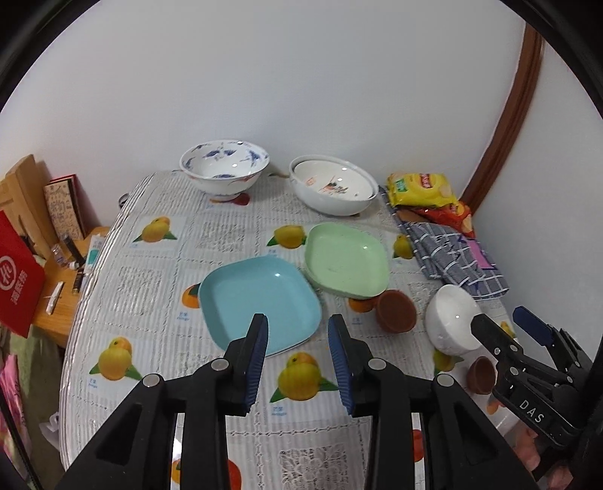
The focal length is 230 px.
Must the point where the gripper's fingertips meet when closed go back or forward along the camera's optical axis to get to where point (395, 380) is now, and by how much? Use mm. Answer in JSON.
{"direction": "back", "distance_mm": 65}

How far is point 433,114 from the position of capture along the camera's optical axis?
1.425ft

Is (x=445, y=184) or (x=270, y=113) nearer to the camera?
(x=270, y=113)

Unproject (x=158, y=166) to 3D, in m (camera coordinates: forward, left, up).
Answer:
(0.475, 0.352, 0.244)

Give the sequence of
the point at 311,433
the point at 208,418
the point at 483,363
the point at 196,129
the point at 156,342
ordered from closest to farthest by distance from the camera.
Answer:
the point at 208,418, the point at 311,433, the point at 156,342, the point at 483,363, the point at 196,129

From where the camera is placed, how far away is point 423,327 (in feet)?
1.104

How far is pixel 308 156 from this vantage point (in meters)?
0.503

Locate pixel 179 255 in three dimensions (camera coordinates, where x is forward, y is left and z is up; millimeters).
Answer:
(336, 187, 11)

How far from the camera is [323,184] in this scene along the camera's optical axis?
0.528 m

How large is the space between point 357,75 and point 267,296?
48.6cm

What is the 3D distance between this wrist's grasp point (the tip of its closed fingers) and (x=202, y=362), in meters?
0.184

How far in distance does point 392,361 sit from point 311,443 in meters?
0.159

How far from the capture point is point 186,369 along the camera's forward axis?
23.4 cm

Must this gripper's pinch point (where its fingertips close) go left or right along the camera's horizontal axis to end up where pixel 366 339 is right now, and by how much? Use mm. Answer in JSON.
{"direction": "right", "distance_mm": 99}

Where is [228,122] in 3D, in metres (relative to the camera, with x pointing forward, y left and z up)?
(0.434, 0.155, 0.312)

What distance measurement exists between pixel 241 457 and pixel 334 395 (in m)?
0.136

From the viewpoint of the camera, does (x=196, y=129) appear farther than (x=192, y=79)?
Yes

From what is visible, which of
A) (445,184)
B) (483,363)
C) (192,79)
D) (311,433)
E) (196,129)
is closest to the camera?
(311,433)

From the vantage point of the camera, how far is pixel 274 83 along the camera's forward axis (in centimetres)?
37.8

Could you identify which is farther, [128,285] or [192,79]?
[192,79]

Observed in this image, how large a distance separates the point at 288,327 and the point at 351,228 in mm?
215

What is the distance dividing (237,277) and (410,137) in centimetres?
54.5

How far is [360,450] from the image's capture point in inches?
8.05

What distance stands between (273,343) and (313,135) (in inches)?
17.86

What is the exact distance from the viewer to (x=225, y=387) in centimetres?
6.9

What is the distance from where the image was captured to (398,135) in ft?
1.610

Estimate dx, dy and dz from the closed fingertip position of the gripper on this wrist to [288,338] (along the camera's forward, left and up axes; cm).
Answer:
(15.0, 1.1, -6.0)
